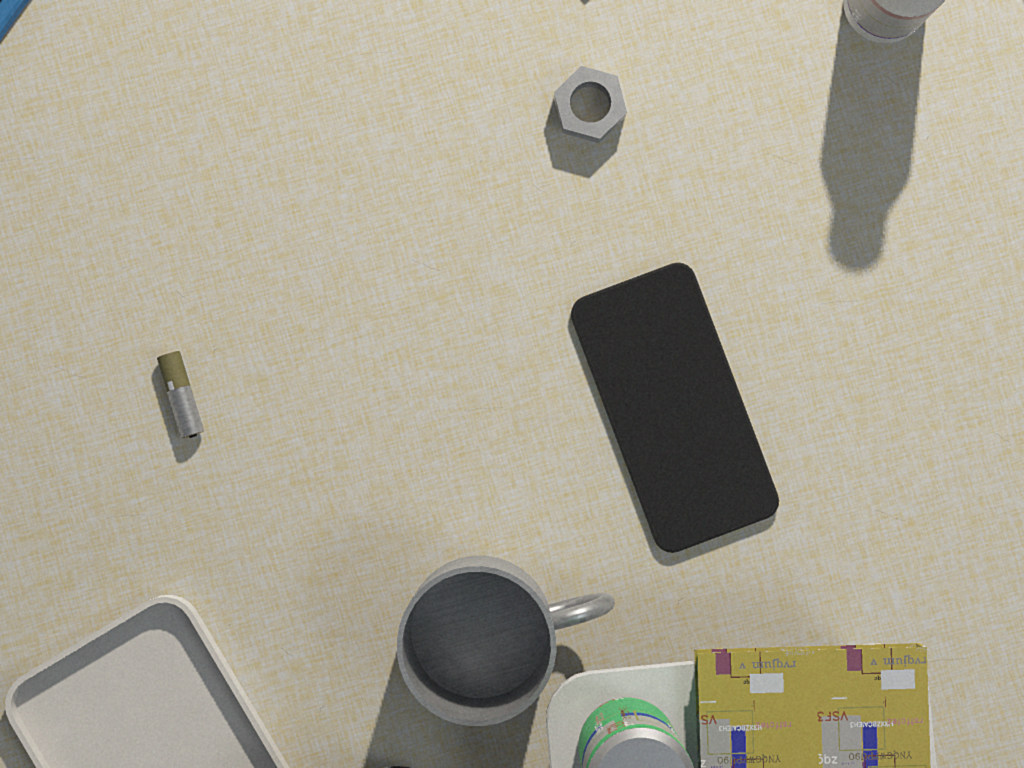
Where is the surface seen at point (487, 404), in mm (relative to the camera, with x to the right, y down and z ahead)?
(-15, 12, 1293)

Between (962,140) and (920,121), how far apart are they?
0.090 feet

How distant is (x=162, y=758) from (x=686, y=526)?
33.8 cm

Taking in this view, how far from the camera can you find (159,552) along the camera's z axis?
4.236 ft

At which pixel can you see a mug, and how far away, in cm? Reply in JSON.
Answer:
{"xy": [484, 639], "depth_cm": 128.6}

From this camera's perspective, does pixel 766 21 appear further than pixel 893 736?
Yes

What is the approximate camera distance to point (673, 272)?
128.7 centimetres

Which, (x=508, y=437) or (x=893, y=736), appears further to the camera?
(x=508, y=437)

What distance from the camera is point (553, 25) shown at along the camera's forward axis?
1299mm

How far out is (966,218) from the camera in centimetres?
129.6

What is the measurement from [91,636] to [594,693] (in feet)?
1.003

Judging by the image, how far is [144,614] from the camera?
4.223ft

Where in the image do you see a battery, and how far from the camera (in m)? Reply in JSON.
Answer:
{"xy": [180, 394], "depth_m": 1.279}

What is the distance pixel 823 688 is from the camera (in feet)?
3.801

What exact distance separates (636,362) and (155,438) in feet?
0.947

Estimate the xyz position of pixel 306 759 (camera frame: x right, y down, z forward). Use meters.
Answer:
(-0.121, 0.222, 1.288)

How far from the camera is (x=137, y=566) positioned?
1.291 metres

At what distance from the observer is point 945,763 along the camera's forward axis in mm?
1288

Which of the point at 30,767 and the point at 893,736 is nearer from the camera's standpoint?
the point at 893,736
